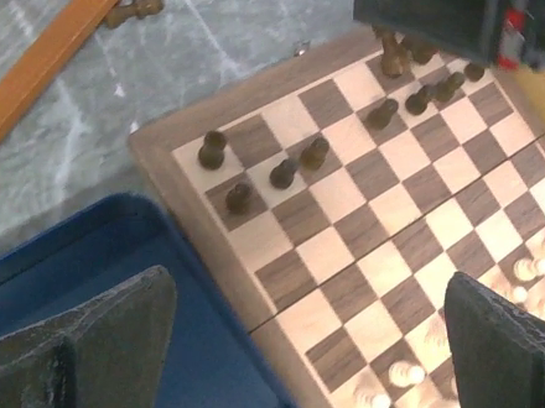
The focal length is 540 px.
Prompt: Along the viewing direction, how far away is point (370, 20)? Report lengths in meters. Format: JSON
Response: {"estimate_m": 0.240}

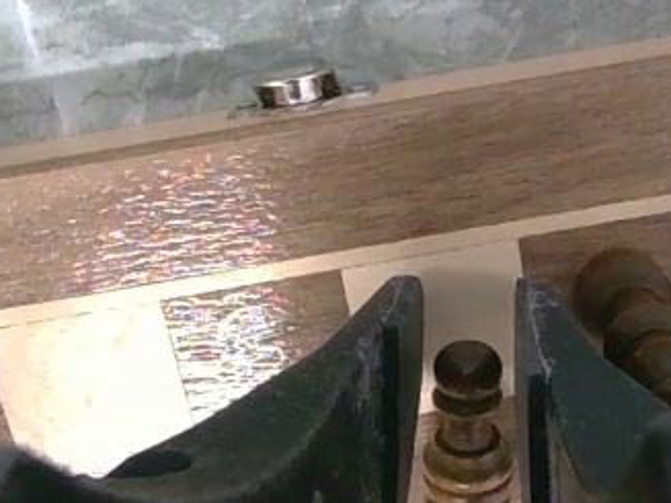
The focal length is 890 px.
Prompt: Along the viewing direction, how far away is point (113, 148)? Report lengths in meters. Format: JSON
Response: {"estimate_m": 0.154}

